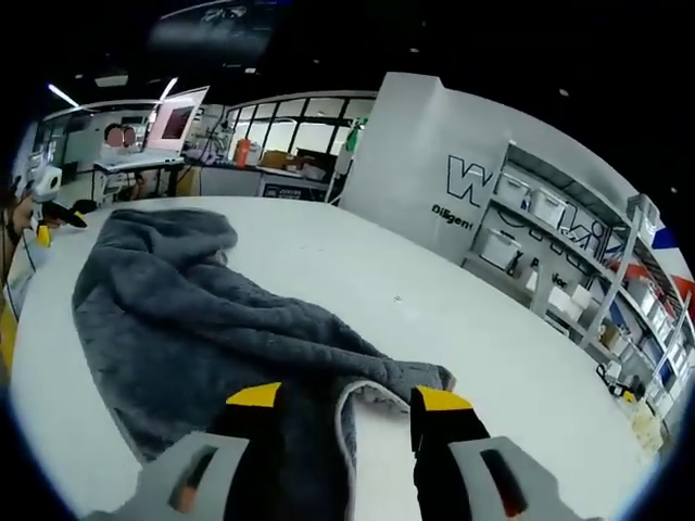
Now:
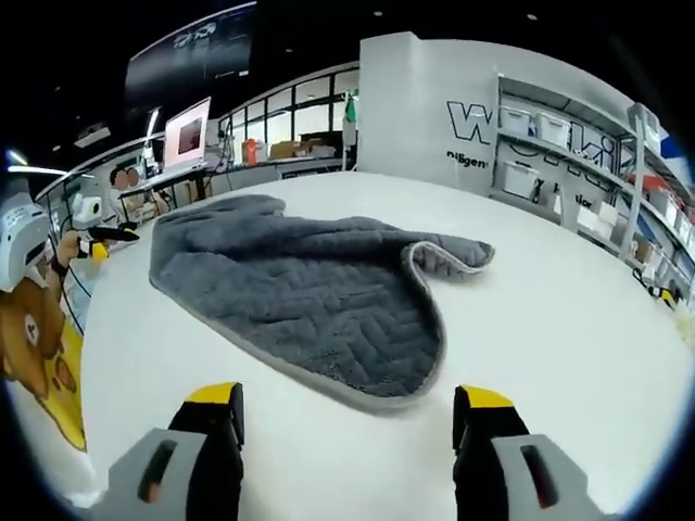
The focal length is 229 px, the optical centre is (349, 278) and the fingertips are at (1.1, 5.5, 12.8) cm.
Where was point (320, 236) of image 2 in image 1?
[244, 331]
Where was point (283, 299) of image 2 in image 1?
[184, 418]
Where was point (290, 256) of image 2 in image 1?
[208, 343]
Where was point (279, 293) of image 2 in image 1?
[182, 406]
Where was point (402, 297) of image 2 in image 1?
[315, 450]
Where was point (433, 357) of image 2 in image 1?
out of view
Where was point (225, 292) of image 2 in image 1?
[125, 380]
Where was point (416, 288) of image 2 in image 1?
[335, 450]
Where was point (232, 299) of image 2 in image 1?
[130, 394]
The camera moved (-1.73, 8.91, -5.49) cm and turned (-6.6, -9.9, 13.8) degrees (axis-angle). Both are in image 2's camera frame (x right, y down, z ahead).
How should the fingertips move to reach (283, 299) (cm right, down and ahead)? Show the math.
In image 1: (184, 418)
Lens distortion: too large to triangulate
Estimated depth ≈ 19.2 cm
Right of the camera ≈ -5.7 cm
Down from the camera ≈ 1.8 cm
From the fingertips = (right, down, depth) − fingertips = (-5.7, 1.8, 19.2) − (1.1, 5.5, 12.8) = (-6.8, -3.7, 6.4) cm
If I closed now, would that point be between the fingertips? no
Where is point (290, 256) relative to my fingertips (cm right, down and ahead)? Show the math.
In image 1: (208, 343)
Lens distortion: too large to triangulate
Estimated depth ≈ 25.4 cm
Right of the camera ≈ -6.7 cm
Down from the camera ≈ -2.4 cm
From the fingertips = (right, down, depth) − fingertips = (-6.7, -2.4, 25.4) − (1.1, 5.5, 12.8) = (-7.8, -7.9, 12.6) cm
If I closed now, would that point be between the fingertips? no
